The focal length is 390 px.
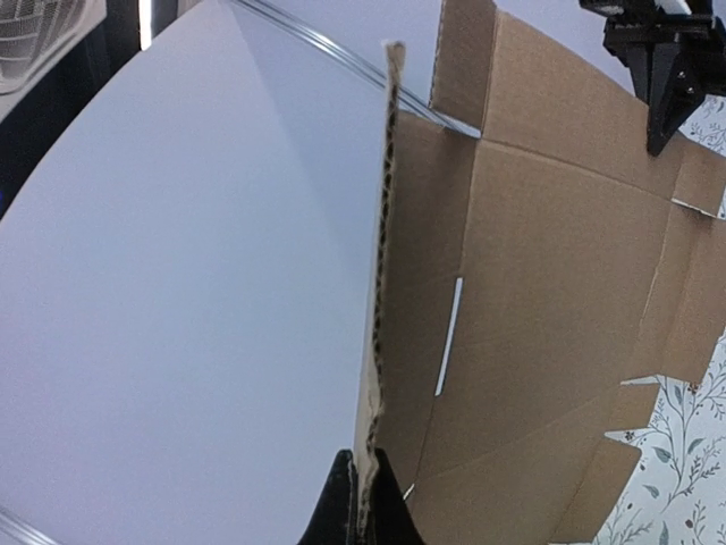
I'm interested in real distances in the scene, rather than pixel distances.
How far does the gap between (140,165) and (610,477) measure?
0.861m

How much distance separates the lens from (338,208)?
76.7 centimetres

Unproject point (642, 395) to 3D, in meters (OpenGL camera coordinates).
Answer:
(0.326, -0.148, -0.346)

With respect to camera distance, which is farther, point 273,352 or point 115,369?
point 273,352

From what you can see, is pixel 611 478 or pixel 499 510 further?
pixel 611 478

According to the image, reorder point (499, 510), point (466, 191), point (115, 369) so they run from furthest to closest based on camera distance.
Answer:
point (115, 369), point (499, 510), point (466, 191)

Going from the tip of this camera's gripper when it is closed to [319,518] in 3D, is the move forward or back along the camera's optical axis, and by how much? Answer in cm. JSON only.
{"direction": "back", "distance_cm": 3.0}

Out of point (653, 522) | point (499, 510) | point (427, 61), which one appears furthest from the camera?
point (427, 61)

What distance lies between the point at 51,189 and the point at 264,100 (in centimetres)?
45.9

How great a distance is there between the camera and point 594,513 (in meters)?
0.342

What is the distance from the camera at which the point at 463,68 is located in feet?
0.419

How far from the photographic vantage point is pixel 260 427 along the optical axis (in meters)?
0.623

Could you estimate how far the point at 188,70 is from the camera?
26.68 inches

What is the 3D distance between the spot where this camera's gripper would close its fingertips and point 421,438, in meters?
0.088

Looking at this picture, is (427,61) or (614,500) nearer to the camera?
(614,500)

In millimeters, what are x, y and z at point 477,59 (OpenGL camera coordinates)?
(45, 79, -129)

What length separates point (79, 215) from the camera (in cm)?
54.7

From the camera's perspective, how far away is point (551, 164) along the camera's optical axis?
16.8cm

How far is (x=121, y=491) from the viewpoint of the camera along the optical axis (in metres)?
0.494

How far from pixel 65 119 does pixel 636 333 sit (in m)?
3.521

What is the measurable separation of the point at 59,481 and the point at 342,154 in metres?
0.838

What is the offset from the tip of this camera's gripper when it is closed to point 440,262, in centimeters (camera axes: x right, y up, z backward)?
(3.1, 5.4, -5.5)

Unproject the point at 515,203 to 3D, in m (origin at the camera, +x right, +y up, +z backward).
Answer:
(0.070, 0.028, -0.163)

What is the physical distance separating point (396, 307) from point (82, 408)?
0.631 meters

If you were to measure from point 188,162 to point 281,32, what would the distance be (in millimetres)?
411

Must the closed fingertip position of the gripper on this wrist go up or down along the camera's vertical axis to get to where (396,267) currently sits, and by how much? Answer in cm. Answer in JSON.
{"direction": "up", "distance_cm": 5.2}

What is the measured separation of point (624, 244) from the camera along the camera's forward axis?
22.8 centimetres
